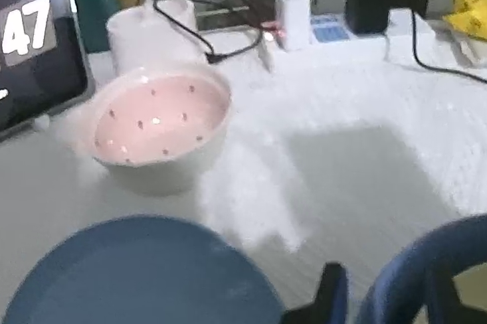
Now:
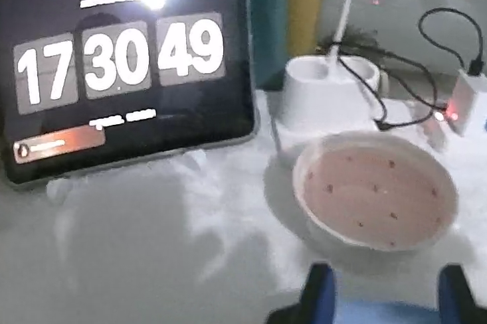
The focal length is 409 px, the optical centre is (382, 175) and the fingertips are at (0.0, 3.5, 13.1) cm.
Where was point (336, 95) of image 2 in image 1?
[151, 38]
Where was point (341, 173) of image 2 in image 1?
[149, 108]
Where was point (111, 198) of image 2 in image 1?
out of view
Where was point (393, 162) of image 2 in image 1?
[193, 86]
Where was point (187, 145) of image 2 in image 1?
[35, 113]
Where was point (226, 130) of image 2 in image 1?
[64, 92]
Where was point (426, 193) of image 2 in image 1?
[218, 109]
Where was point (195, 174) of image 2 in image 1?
[44, 138]
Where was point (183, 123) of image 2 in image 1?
[29, 95]
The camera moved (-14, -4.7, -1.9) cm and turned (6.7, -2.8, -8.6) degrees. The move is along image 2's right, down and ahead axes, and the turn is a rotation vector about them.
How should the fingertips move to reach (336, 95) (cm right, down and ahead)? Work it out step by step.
In image 1: (151, 38)
Lens distortion: too large to triangulate
Estimated depth ~ 36.3 cm
Right of the camera ~ -4.2 cm
Down from the camera ~ -7.2 cm
From the fingertips = (right, down, depth) - fingertips = (-4.2, -7.2, 36.3) - (0.0, 3.5, 13.1) = (-4.2, -10.7, 23.2) cm
If I closed now, would that point be between the fingertips? no
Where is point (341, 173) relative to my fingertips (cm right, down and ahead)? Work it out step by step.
In image 1: (149, 108)
Lens distortion: too large to triangulate
Estimated depth ~ 33.3 cm
Right of the camera = (x - centre x) * depth / focal length = (341 - 382) * 33.3 / 409 = -3.3 cm
Down from the camera = (y - centre y) * depth / focal length = (173 - 175) * 33.3 / 409 = -0.2 cm
From the fingertips = (right, down, depth) - fingertips = (-3.3, -0.2, 33.3) - (0.0, 3.5, 13.1) = (-3.3, -3.7, 20.2) cm
If I closed now, would that point be between the fingertips? no
